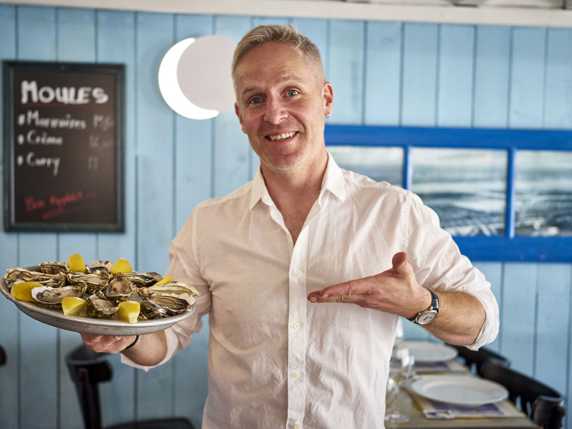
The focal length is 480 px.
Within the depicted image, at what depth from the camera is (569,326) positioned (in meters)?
2.66

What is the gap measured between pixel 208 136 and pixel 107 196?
60 centimetres

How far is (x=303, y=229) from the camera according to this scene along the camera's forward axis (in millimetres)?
1148

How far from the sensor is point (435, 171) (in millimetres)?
2577

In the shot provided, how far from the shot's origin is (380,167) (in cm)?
255

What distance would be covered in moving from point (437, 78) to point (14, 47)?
7.12 feet

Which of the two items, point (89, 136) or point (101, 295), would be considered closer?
point (101, 295)

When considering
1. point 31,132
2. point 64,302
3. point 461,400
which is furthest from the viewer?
point 31,132

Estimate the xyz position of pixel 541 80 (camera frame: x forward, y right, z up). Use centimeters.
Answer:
(259, 138, 72)

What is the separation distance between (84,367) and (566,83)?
2.78 meters

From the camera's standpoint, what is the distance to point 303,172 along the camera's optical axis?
3.94 ft

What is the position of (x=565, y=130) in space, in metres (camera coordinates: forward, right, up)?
(2.60, 1.51, 0.45)

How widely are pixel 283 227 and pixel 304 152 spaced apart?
0.19 metres

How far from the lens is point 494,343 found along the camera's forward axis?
2.64 meters

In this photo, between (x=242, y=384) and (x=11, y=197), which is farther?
(x=11, y=197)

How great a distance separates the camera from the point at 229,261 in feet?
3.88

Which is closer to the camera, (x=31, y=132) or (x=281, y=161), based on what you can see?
(x=281, y=161)

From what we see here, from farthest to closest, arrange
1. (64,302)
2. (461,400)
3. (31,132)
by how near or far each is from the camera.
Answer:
(31,132), (461,400), (64,302)

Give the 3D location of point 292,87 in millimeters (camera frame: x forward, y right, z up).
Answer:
(1124, 16, 299)

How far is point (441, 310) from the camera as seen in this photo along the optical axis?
100 cm

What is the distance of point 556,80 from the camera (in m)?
2.60

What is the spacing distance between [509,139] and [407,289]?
6.53 ft

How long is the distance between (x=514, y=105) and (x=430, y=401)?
5.47 feet
